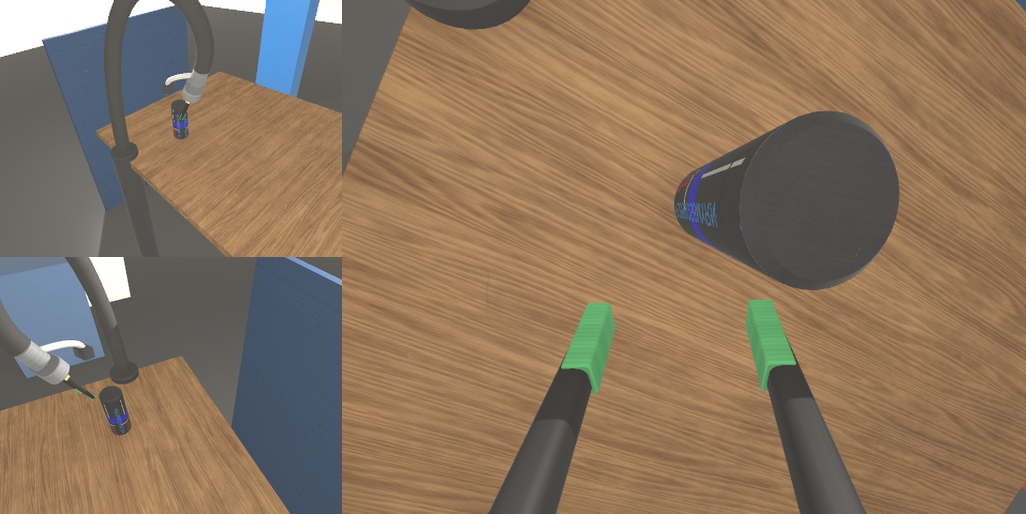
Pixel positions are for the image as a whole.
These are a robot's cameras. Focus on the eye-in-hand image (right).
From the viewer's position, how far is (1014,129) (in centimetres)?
25.0

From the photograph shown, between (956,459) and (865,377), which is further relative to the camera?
(956,459)

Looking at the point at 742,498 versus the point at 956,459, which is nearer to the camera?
the point at 742,498

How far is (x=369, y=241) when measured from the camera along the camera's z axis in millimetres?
177

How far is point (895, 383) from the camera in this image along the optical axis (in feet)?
0.909

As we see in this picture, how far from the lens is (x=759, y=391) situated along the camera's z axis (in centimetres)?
25.0

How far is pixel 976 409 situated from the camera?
30.5 centimetres

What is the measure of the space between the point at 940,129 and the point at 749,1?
0.186m

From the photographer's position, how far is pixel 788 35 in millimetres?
201

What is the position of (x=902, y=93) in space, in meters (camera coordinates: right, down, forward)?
(0.172, -0.128, 0.224)

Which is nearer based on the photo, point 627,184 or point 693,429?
point 627,184

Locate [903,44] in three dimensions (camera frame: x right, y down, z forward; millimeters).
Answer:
(167, -161, 217)

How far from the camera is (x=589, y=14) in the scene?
0.177 meters

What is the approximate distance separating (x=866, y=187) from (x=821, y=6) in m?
0.200

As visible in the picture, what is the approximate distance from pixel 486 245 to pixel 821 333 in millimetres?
270

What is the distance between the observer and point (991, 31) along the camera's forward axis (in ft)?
0.752

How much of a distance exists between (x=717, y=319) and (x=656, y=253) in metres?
0.073
